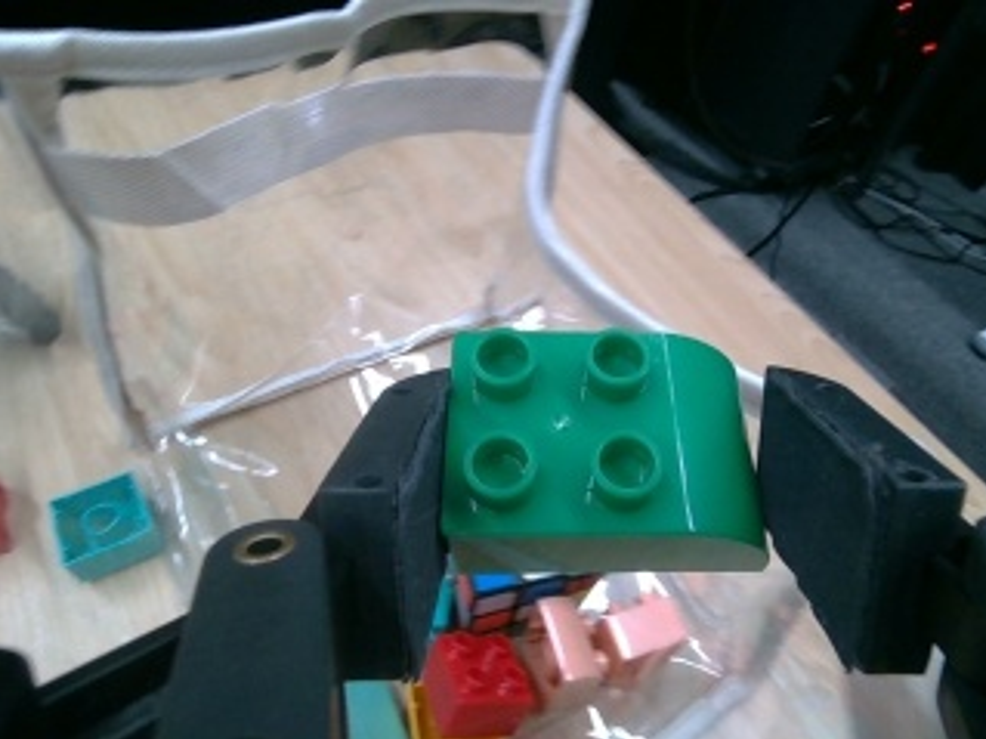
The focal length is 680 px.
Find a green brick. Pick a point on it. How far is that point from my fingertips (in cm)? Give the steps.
Where the fingertips would meet: pixel (605, 410), depth ≈ 11.2 cm
Green brick: pixel (595, 452), depth ≈ 8.8 cm
Forward = object depth - fingertip depth = 8.8 - 11.2 = -2.4 cm
Right of the fingertips ≈ -0.3 cm
Down from the fingertips ≈ 0.4 cm
Distance = √(forward² + right² + down²) = √((-2.4)² + (-0.3)² + 0.4²) = 2.5 cm
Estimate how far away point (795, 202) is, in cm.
173.9
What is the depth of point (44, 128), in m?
0.169
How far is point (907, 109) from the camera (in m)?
1.390
